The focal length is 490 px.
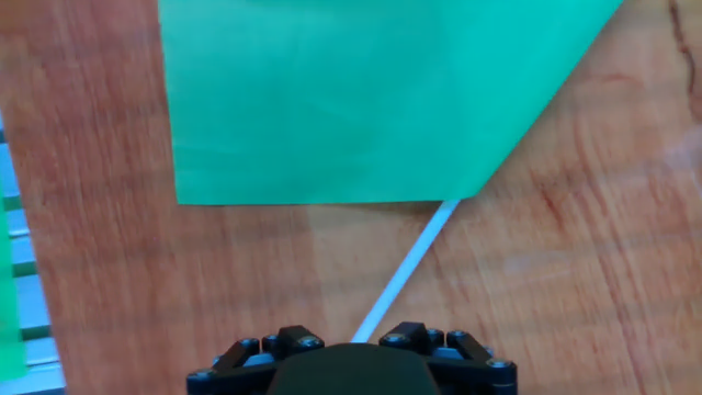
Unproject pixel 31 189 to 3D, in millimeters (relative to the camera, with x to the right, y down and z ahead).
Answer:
(-190, -9, 291)

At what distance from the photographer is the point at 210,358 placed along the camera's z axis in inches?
11.64

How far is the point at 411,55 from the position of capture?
0.269 m

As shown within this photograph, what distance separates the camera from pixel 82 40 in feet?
0.921

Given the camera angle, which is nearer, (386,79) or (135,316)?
(386,79)

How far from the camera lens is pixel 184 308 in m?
0.294

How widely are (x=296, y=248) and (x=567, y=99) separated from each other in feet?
0.565

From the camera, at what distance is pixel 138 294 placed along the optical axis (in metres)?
0.294

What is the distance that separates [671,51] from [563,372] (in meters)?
0.188

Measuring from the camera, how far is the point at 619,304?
0.282 metres

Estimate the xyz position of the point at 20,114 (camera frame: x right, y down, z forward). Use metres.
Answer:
(-0.194, -0.052, 0.287)

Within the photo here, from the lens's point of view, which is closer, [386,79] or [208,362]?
[386,79]

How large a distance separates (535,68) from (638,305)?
5.74 inches

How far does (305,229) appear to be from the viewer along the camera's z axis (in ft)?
0.938

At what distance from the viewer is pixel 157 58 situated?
0.280m

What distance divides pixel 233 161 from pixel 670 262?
0.829 ft

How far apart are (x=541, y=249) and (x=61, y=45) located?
0.969 ft

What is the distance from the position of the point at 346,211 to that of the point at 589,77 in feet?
0.498

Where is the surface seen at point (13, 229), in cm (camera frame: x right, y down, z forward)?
(-20.2, 1.5, 29.4)

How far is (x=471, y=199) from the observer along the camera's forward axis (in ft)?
0.918
